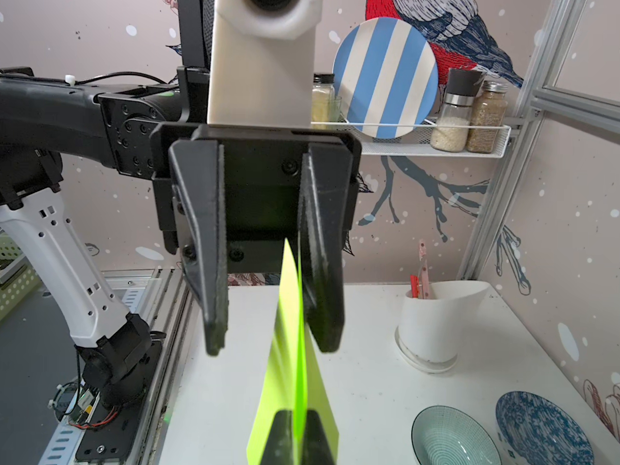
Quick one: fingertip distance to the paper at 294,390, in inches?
0.6 in
